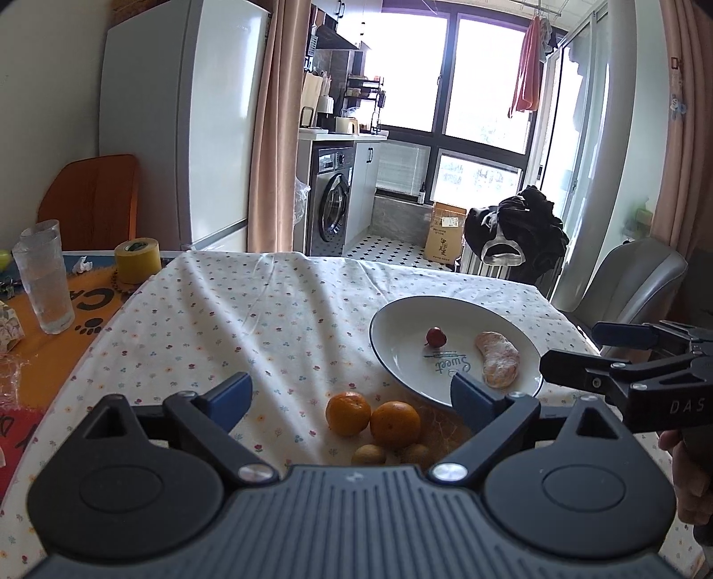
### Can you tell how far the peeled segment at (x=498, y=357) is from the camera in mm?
363

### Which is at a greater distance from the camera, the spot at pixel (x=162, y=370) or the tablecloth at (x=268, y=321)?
tablecloth at (x=268, y=321)

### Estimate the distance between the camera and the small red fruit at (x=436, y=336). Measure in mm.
389

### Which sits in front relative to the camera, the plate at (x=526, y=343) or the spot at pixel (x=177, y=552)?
spot at pixel (x=177, y=552)

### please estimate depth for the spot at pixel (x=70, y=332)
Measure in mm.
323

